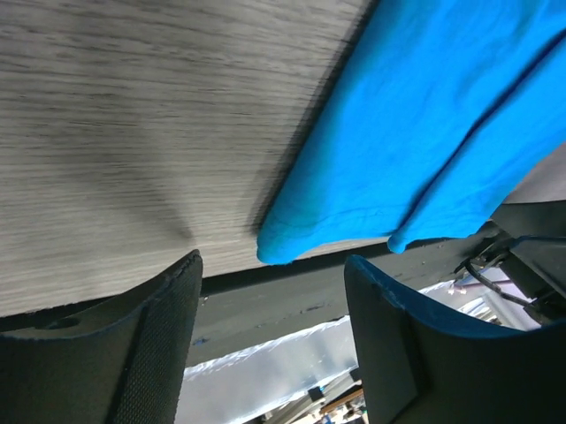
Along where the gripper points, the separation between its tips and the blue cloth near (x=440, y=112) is 4.6 cm.
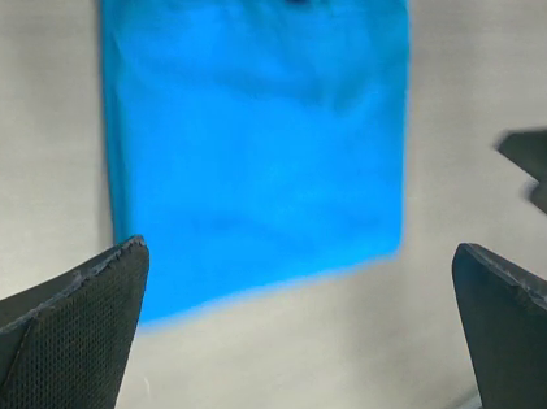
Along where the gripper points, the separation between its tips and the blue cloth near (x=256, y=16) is 18.2 cm.
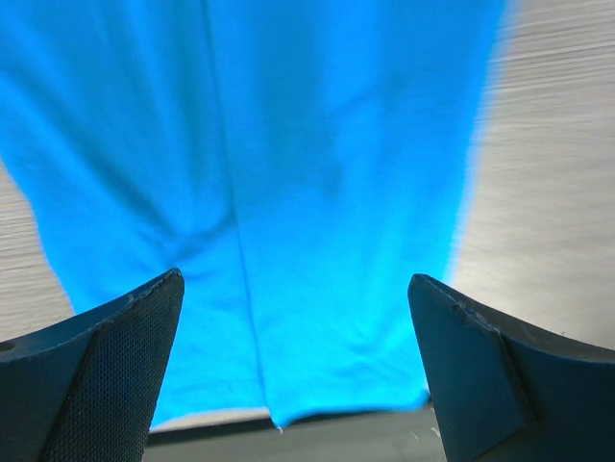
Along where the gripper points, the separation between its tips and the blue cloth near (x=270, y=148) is 5.2 cm.
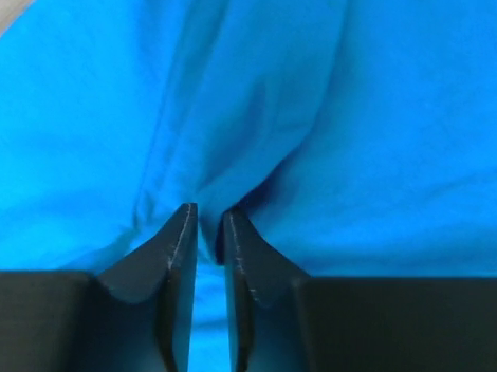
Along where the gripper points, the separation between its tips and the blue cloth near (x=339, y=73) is 3.0 cm.
